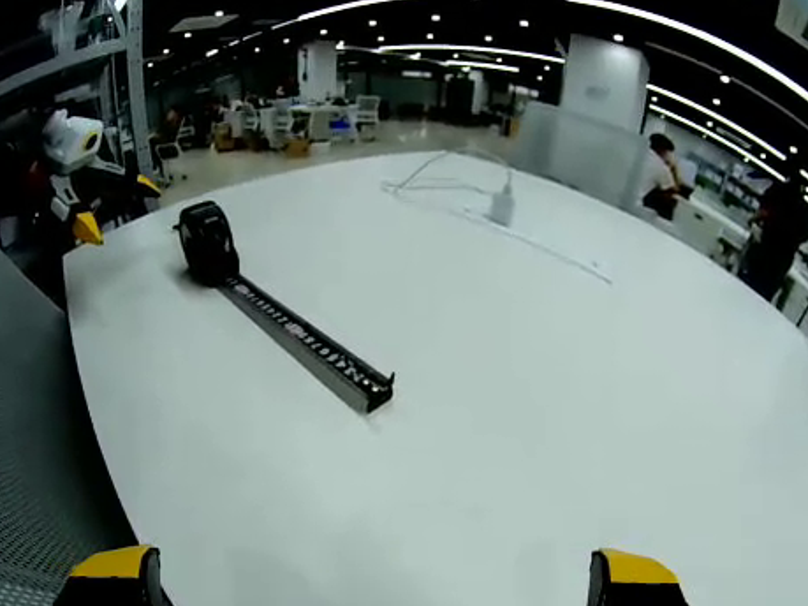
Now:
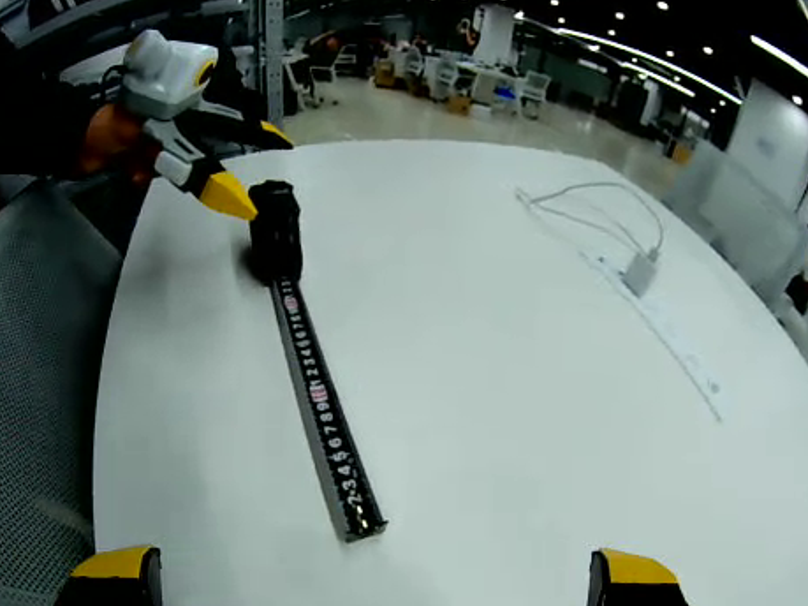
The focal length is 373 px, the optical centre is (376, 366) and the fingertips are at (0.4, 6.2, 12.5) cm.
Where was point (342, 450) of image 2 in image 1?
[332, 353]
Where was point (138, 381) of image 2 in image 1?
[122, 378]
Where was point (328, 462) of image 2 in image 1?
[326, 363]
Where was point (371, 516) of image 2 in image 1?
[378, 383]
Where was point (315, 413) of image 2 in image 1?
[301, 341]
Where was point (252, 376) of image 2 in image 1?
[229, 347]
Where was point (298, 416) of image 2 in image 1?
[284, 353]
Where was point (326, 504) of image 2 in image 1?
[338, 396]
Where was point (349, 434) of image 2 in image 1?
[333, 343]
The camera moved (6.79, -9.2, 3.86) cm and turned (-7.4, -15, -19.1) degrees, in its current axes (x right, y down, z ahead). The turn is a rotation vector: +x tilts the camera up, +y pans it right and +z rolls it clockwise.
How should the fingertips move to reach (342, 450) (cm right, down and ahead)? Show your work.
In image 1: (332, 353)
Lens distortion: small
Without the rotation = (332, 353) rotated by (7.4, 15, 19.1) degrees = (444, 307)
Shift in y = 307 − 450 = -143 px
Pixels from centre = 307 − 366 = -59 px
Depth = (focal length × move down − pixels from centre × move ahead) / shift = (373 × (-9.2) − (-59) × 3.86) / (-143) = (-3431.6 − (-227.74)) / (-143) = -3203.86 / (-143) = 22.4 cm
Right of the camera = (x − centre x) × depth / focal length = (342 − 376) × 22.4 / 373 = -2.0 cm
Down from the camera = (y − centre y) × depth / focal length = (450 − 366) × 22.4 / 373 = 5.0 cm
Offset = (right, down, depth) − fingertips = (-2.0, 5.0, 22.4) − (0.4, 6.2, 12.5) = (-2.4, -1.2, 9.9) cm
Would the fingertips close on that exact spot? no
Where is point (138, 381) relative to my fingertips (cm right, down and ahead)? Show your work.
In image 1: (122, 378)
Lens distortion: large, but it mostly cancels out here
Without the rotation = (122, 378) rotated by (7.4, 15, 19.1) degrees = (258, 272)
Shift in x = 258 − 138 = 120 px
Pixels from centre = 258 − 376 = -118 px
Depth = (focal length × move right − pixels from centre × move ahead) / shift = (373 × 6.79 − (-118) × 3.86) / 120 = (2532.67 − (-455.48)) / 120 = 2988.15 / 120 = 24.9 cm
Right of the camera ≈ -18.7 cm
Down from the camera ≈ 1.1 cm
Offset = (right, down, depth) − fingertips = (-18.7, 1.1, 24.9) − (0.4, 6.2, 12.5) = (-19.1, -5.1, 12.4) cm
Would the fingertips close on that exact spot? no
